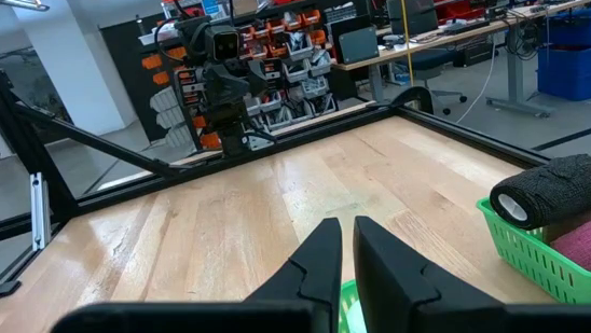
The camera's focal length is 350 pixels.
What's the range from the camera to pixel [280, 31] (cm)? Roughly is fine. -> 221 cm
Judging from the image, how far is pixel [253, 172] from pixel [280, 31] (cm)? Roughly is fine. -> 175 cm
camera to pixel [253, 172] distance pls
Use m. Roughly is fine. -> 0.68 m
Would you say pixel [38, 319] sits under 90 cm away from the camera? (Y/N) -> Y
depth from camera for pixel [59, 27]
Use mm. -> 4787 mm
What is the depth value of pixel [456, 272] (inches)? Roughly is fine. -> 12 in
